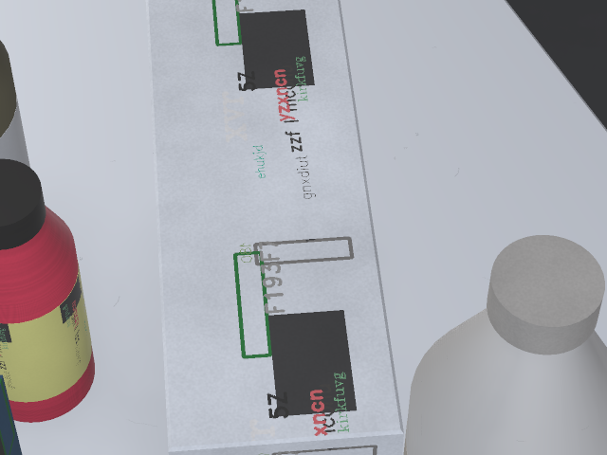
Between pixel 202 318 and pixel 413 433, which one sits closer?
pixel 202 318

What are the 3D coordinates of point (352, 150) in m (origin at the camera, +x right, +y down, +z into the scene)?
(0.014, -0.021, 0.477)

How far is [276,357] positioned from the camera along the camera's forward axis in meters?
0.435

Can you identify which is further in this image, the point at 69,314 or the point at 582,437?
the point at 69,314

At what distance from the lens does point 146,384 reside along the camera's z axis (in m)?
0.674

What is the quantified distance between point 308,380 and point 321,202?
2.26 inches

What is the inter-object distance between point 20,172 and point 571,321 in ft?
0.748

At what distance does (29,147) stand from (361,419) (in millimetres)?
361

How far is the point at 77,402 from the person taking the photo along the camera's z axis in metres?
0.667

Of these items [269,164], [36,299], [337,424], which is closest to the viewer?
[337,424]

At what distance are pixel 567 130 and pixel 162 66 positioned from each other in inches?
11.96

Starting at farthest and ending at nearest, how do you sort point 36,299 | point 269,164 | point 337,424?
point 36,299 → point 269,164 → point 337,424

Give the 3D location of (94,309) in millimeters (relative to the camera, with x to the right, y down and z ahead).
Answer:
(-85, 33, 696)

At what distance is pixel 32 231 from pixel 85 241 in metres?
0.127

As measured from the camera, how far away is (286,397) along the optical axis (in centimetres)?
42.8

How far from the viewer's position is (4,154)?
622mm

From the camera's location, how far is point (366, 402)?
427 millimetres

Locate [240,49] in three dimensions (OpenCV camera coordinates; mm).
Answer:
(-18, -52, 500)

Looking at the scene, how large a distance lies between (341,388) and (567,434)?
0.078 metres

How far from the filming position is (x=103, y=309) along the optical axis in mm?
696

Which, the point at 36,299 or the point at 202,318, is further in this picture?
the point at 36,299

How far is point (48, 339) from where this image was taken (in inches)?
24.58

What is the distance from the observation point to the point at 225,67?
1.627 ft
